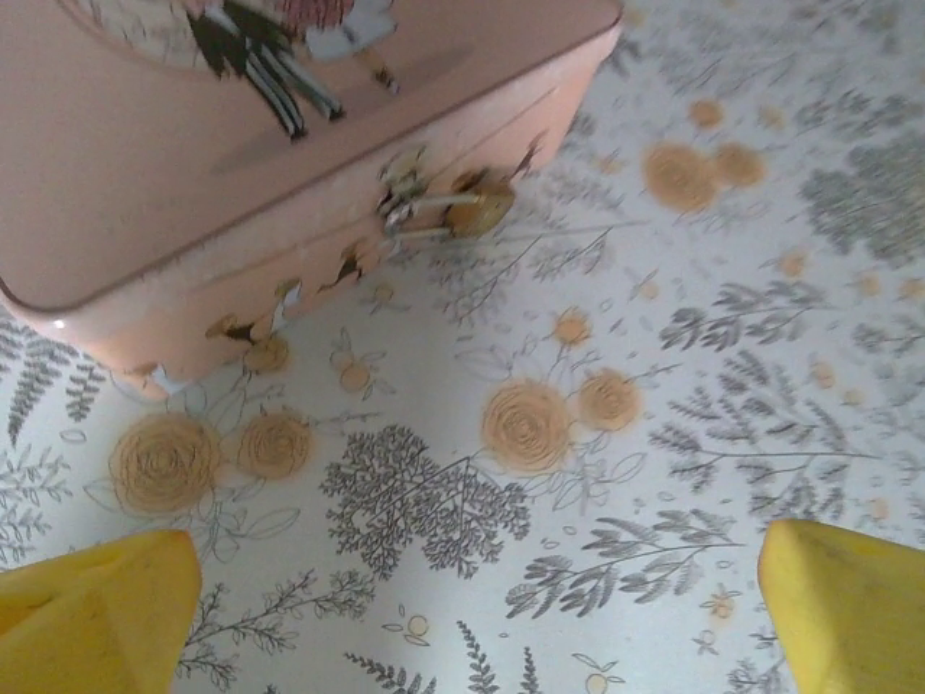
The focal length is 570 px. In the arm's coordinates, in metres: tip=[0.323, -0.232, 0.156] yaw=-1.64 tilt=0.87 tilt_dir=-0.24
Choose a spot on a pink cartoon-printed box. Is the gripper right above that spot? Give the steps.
Pink cartoon-printed box: pixel (200, 151)
Where the gripper would land: (406, 572)
Gap right in the image ≈ -0.075 m
Gap up in the image ≈ 0.120 m
Image right, in the arm's axes = (cos(yaw), sin(yaw)) = (cos(-1.64), sin(-1.64)) = (-0.069, -0.998)
Image up, in the arm's axes = (-sin(yaw), cos(yaw)) = (0.998, -0.069)
Move = gap right × image right + gap up × image up = -0.075 × (-0.069, -0.998) + 0.120 × (0.998, -0.069) = (0.125, 0.067) m
Goal = tip + move = (0.323, -0.232) + (0.125, 0.067) = (0.448, -0.165) m
Distance to move = √(0.125² + 0.067²) = 0.142 m
Lined up (within 0.02 m)? 0.142 ≥ 0.02, so no
